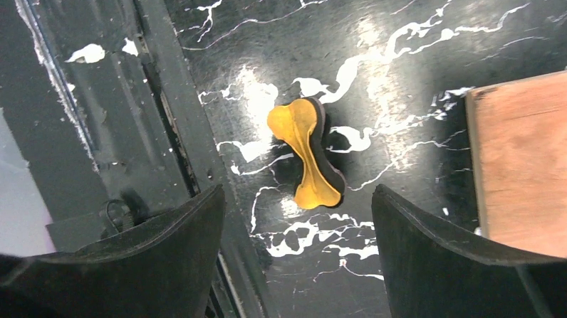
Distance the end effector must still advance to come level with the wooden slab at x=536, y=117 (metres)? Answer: 0.059
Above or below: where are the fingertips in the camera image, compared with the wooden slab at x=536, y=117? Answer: below
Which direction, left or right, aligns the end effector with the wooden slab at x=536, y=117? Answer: right
